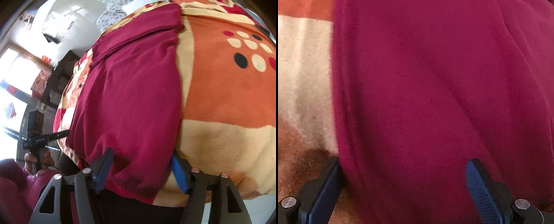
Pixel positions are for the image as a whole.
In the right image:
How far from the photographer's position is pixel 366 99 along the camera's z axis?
0.397ft

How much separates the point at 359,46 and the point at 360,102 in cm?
3.7

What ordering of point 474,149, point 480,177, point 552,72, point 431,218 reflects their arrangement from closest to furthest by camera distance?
point 480,177
point 431,218
point 474,149
point 552,72

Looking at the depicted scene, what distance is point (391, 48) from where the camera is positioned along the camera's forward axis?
0.438 feet

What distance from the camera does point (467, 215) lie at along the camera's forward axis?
0.127 m

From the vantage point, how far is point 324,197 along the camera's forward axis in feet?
0.262

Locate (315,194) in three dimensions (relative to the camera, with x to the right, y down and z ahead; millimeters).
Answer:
(-42, 35, 76)

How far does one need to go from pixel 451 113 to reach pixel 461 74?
0.031 m

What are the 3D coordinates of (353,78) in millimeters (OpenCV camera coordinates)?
(-37, -20, 120)

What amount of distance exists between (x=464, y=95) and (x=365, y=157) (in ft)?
0.264

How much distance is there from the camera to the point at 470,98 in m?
0.148

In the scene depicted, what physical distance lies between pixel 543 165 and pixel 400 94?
13.9 centimetres

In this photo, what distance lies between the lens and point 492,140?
150 millimetres

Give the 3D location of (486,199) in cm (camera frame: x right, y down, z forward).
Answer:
(3.2, 3.9, 8.5)

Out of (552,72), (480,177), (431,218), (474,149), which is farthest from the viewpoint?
(552,72)

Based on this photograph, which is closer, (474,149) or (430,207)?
(430,207)

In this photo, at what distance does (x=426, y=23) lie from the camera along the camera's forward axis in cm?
15.1

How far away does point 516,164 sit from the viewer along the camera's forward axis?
15.5 cm

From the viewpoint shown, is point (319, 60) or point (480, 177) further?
point (319, 60)

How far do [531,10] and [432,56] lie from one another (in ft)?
0.670

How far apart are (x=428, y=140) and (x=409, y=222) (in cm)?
5.2

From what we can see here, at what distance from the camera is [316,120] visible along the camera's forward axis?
0.367ft

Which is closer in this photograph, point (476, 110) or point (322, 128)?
point (322, 128)
